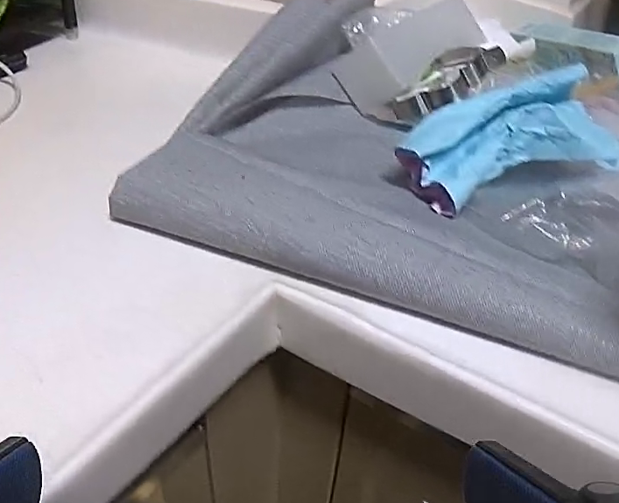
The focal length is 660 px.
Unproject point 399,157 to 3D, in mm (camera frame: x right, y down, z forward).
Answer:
(51, -54, 367)

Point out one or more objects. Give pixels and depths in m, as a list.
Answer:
- grey mat (364, 229): 0.317 m

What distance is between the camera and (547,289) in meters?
0.297

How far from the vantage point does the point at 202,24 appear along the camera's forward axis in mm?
551

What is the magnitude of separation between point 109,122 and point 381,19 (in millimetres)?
227

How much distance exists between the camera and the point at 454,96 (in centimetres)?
42.8

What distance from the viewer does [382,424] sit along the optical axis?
0.361 m

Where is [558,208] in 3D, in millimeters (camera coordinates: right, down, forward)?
(132, -24, 332)

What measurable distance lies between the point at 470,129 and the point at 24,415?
0.908 feet

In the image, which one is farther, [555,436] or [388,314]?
[388,314]

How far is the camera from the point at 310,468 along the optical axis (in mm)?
431

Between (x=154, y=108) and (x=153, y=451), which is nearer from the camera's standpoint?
(x=153, y=451)

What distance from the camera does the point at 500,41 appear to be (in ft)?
1.642

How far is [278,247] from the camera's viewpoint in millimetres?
323

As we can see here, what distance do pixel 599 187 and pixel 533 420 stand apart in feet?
0.470

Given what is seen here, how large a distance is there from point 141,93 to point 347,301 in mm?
286

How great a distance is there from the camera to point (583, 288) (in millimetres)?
302

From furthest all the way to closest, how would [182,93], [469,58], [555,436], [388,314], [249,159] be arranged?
1. [182,93]
2. [469,58]
3. [249,159]
4. [388,314]
5. [555,436]
